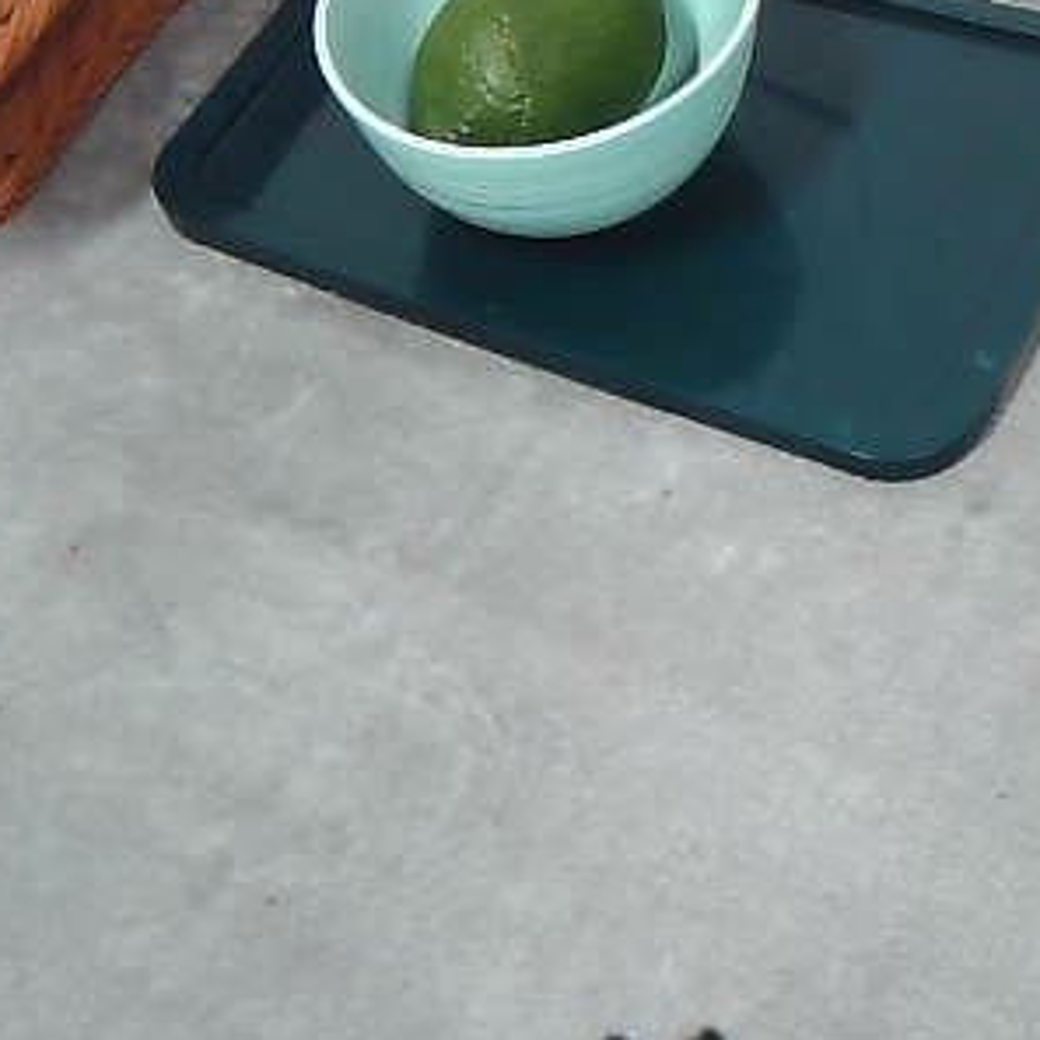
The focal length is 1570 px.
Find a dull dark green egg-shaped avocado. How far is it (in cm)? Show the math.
Position in the image: (544, 43)
Edge pixels: (421, 40), (663, 40)
Size in pixels = 663 - 421 = 242 px
Actual size: about 6.5 cm
Depth = focal length * actual size / size in pixels = 1570 * 6.5 / 242 = 42.2 cm
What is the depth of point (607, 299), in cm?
44.0
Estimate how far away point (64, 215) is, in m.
0.486
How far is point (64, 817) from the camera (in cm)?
38.8
